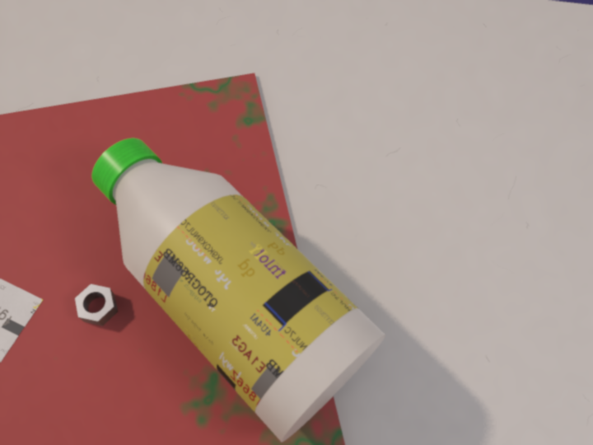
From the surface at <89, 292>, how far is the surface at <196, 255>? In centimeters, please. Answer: 7.4
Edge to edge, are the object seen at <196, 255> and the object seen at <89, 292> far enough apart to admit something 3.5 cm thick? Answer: no
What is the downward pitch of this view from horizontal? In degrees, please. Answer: 65
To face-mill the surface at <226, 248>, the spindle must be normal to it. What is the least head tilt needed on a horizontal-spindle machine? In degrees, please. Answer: 87
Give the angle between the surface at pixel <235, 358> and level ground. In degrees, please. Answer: 51
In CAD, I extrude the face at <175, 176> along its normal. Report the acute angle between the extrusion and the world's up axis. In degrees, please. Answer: 36
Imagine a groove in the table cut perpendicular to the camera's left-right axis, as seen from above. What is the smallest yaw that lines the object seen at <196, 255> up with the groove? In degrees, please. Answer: 46
